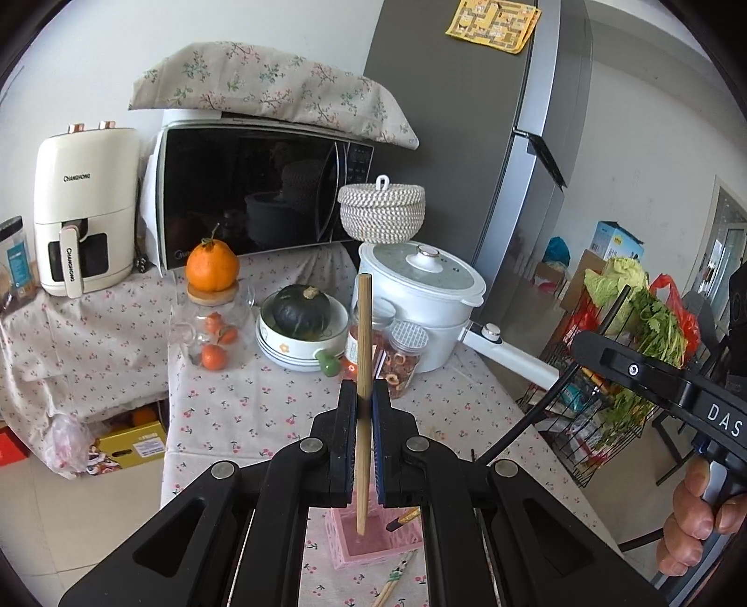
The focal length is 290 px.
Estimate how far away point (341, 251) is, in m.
0.760
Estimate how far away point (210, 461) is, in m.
0.290
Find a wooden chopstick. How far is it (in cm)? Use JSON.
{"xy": [364, 281], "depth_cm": 14.2}
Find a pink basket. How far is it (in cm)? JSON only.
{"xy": [411, 534], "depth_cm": 20.7}
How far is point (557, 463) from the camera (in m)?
0.374
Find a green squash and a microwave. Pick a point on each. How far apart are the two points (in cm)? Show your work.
Green squash: at (302, 310), depth ~ 44.5 cm
Microwave: at (263, 184), depth ~ 46.5 cm
Offset across the image ~ 25.0 cm
Depth offset = 46.5 - 44.5 = 2.0 cm
Distance = sqrt(offset across the image**2 + depth offset**2) = sqrt(25.0**2 + 2.0**2) = 25.1 cm
